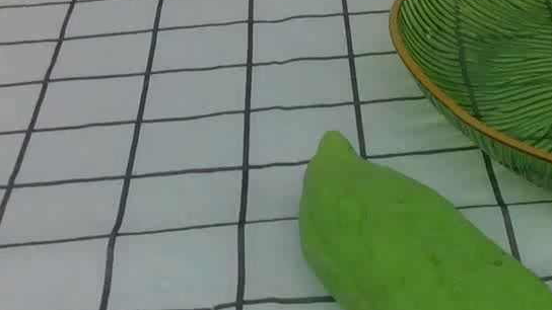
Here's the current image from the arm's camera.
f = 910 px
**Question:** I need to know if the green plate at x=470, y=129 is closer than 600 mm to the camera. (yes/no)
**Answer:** Yes

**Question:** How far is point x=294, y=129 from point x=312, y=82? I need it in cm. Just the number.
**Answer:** 4

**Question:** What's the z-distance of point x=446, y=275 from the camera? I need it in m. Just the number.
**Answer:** 0.25

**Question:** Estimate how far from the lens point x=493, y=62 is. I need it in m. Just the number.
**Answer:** 0.40

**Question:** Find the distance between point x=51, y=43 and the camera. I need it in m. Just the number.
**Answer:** 0.46

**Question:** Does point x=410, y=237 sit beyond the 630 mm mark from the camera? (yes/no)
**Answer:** No

